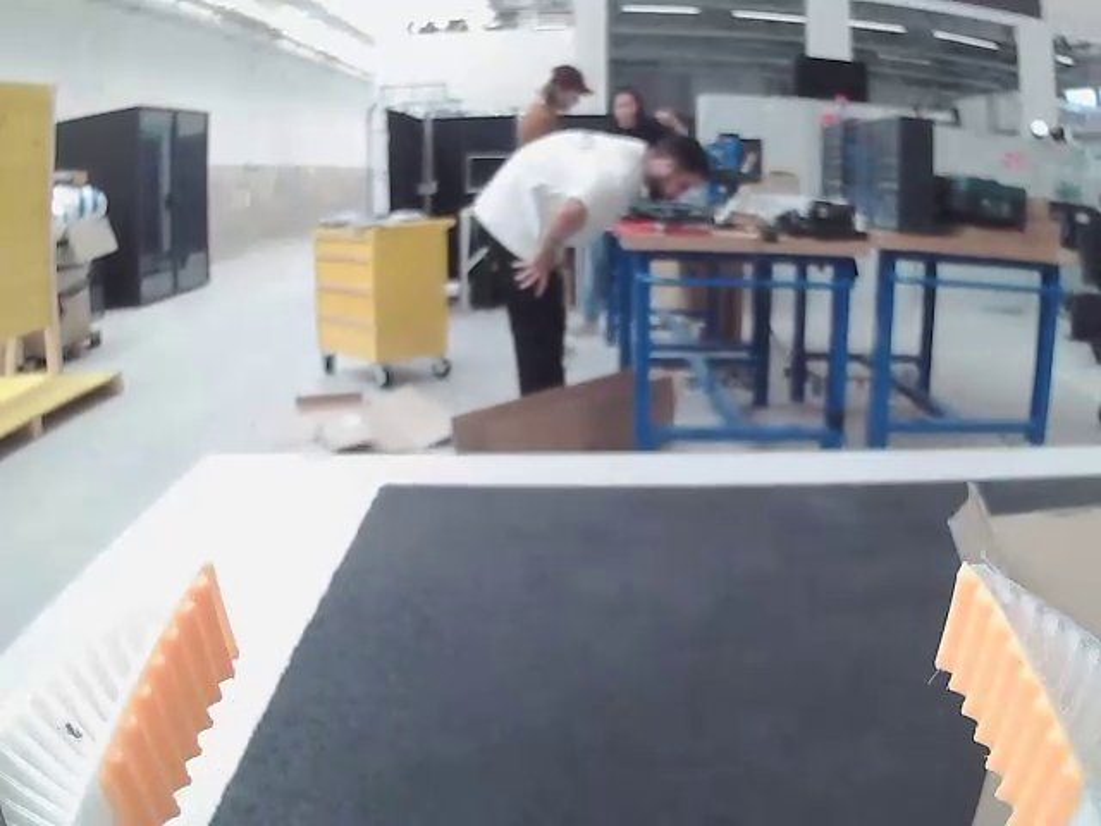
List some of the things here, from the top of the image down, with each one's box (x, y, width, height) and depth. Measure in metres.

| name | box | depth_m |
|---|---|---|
| black monitor | [793, 55, 76, 48] | 7.684 |
| black storage cabinet | [57, 107, 153, 201] | 6.749 |
| black monitor | [740, 138, 24, 44] | 4.140 |
| cardboard box | [57, 217, 60, 53] | 5.548 |
| yellow tool cabinet | [315, 219, 139, 168] | 4.791 |
| blue workbench | [867, 231, 194, 216] | 3.904 |
| cardboard box | [22, 265, 71, 95] | 5.510 |
| cardboard box | [452, 372, 224, 81] | 3.230 |
| yellow wooden pallet | [0, 372, 122, 67] | 4.098 |
| dark gray mat | [213, 485, 769, 341] | 0.640 |
| cardboard box | [950, 485, 151, 341] | 0.441 |

